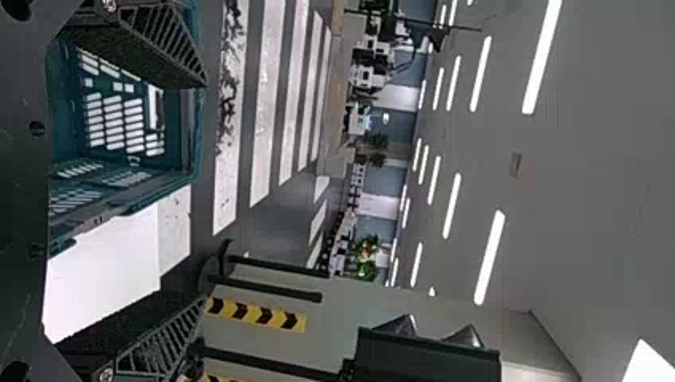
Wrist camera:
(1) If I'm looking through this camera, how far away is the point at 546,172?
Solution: 319 centimeters
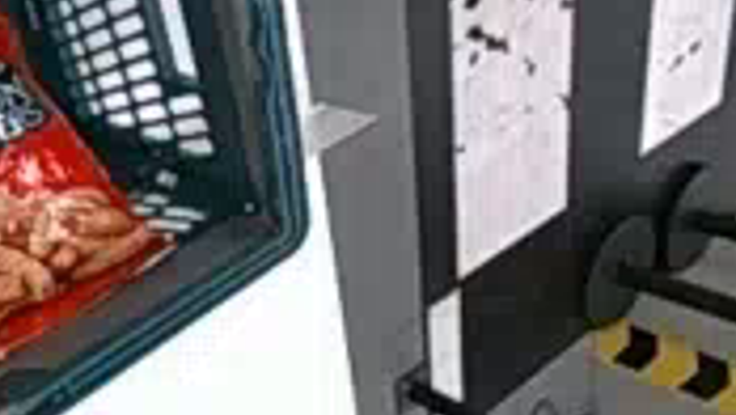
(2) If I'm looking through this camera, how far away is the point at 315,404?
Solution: 62 centimeters
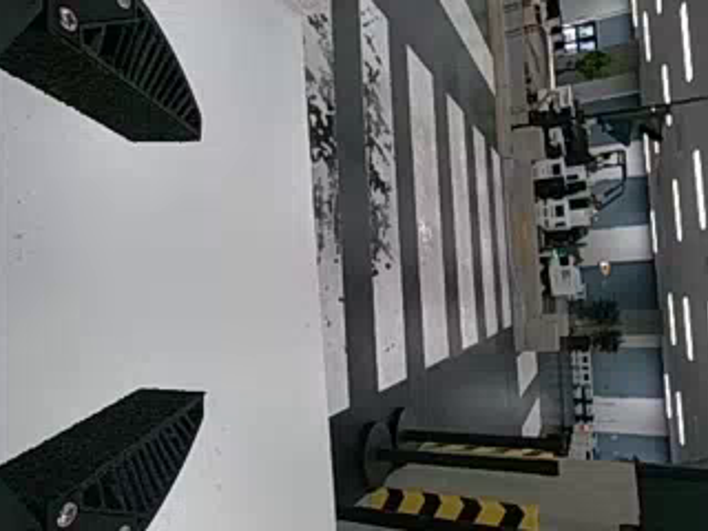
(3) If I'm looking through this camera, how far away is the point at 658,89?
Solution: 990 centimeters
